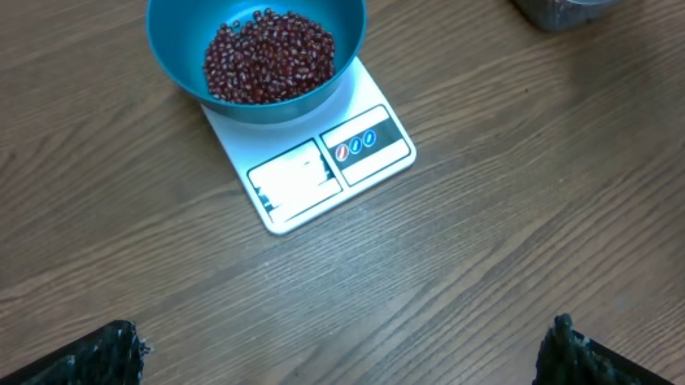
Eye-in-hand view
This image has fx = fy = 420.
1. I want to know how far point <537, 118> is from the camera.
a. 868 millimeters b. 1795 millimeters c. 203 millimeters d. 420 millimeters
d.
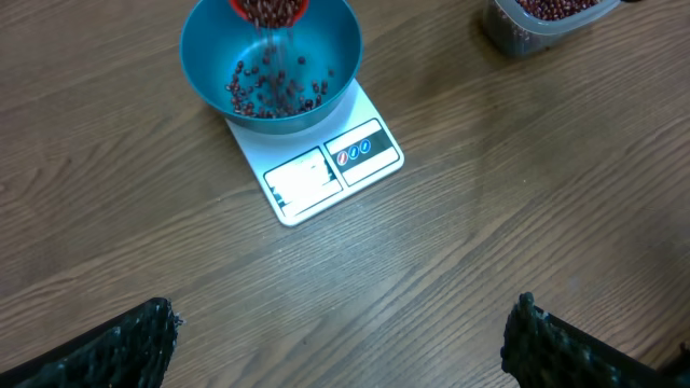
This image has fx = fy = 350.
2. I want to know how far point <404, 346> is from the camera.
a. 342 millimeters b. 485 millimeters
a.
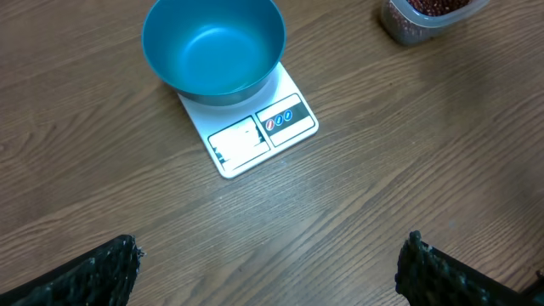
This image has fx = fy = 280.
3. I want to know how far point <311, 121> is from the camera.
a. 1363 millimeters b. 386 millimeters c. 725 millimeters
b.
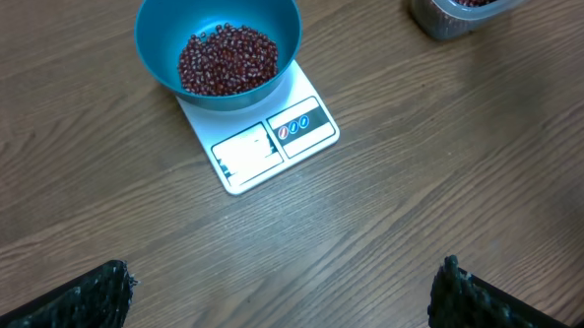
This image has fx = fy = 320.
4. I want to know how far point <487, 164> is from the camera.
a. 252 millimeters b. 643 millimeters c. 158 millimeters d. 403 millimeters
d.
